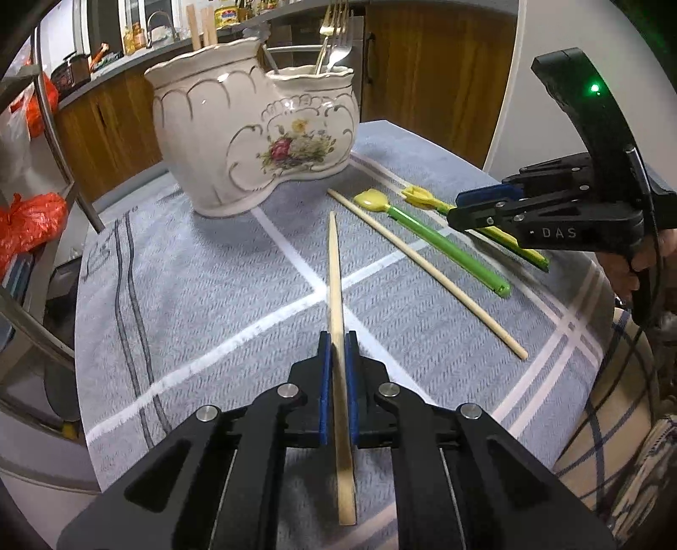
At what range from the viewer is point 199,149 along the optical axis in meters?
0.137

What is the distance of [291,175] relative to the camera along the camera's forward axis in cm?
21.8

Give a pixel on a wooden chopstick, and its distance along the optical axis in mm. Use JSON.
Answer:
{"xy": [336, 295], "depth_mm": 150}

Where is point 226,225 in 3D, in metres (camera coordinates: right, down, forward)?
(-0.086, -0.041, 0.189)

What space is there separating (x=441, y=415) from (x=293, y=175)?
0.699 feet

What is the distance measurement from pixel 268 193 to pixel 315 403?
181 mm

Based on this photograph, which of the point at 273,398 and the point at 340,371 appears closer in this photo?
the point at 273,398

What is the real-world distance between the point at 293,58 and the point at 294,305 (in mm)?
1011

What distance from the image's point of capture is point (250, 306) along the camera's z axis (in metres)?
0.145

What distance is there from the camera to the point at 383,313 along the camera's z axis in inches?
5.64

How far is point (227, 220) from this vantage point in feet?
0.633

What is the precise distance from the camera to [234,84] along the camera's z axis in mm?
119

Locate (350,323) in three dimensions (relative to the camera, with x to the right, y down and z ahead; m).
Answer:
(0.008, 0.024, 0.140)

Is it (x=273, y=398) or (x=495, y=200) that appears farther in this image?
(x=495, y=200)

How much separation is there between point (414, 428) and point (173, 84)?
0.206 meters

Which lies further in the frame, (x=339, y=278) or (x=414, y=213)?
(x=414, y=213)

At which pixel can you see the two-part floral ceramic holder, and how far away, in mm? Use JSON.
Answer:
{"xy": [254, 130], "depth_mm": 149}

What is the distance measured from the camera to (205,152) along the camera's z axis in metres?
0.139

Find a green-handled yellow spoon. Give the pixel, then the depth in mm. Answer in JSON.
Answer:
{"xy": [440, 245], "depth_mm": 172}

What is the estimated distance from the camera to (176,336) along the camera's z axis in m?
0.130

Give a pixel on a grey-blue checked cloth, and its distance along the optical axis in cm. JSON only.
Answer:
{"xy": [190, 295], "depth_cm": 14.8}
